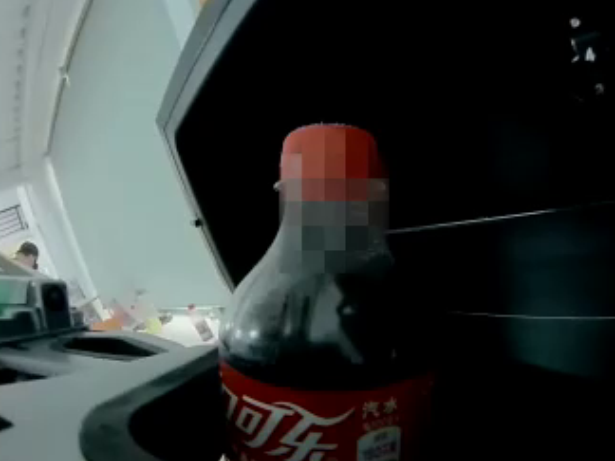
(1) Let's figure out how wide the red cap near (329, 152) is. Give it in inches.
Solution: 0.6 in
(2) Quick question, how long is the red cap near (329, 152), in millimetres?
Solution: 26 mm
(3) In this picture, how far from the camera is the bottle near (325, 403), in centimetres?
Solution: 5.7 cm
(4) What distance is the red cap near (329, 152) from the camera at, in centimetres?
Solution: 7.6 cm
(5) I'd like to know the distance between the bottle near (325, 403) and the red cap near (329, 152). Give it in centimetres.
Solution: 6.2 cm
